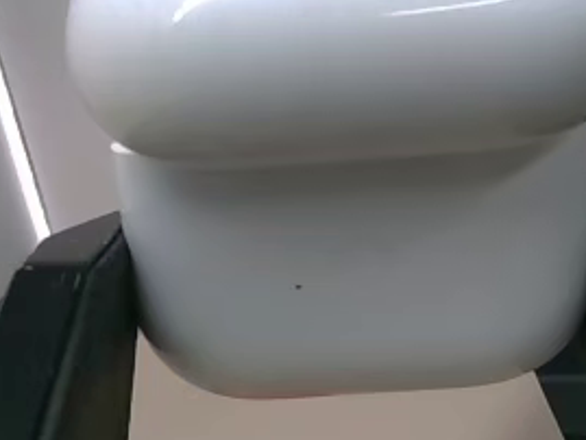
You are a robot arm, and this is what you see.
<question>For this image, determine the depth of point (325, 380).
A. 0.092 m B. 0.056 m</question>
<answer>A</answer>
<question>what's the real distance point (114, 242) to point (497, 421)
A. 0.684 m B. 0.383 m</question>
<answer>B</answer>
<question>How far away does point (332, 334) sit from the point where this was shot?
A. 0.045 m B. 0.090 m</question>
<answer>B</answer>
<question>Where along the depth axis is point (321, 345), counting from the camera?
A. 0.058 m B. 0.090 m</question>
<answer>B</answer>
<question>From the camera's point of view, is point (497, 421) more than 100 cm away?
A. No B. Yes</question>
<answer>A</answer>
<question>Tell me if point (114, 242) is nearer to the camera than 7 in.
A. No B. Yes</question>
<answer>B</answer>
